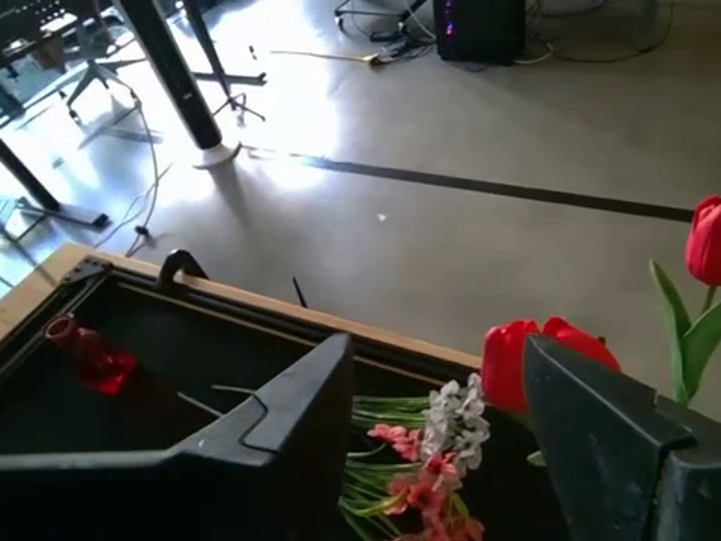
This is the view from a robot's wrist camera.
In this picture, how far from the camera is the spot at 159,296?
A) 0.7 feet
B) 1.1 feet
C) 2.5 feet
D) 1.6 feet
C
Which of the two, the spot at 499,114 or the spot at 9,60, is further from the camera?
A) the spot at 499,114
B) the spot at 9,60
A
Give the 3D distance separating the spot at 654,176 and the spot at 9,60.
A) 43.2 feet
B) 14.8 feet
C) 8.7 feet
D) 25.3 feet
C
